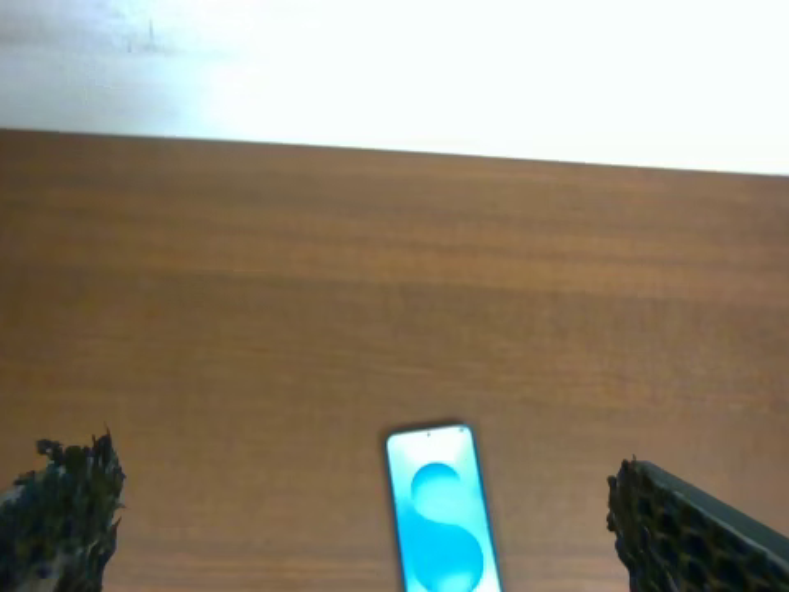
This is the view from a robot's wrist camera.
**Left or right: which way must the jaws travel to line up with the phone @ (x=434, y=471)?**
right

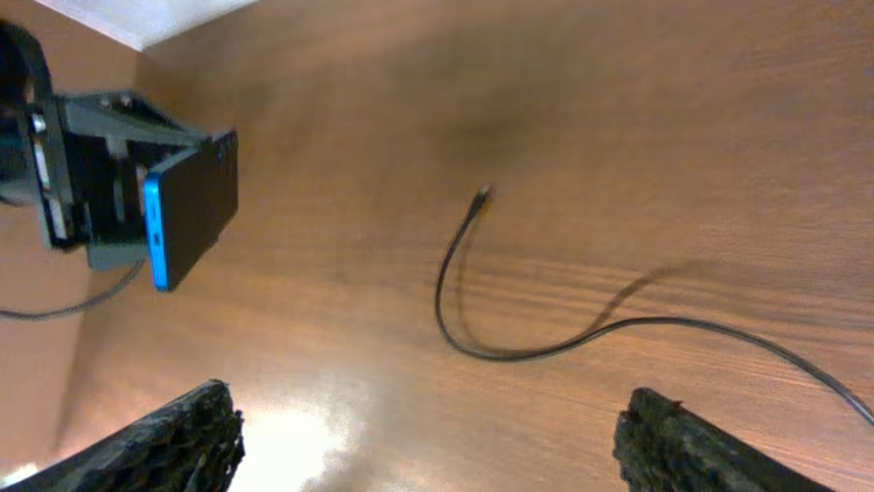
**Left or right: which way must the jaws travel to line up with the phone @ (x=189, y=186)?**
left

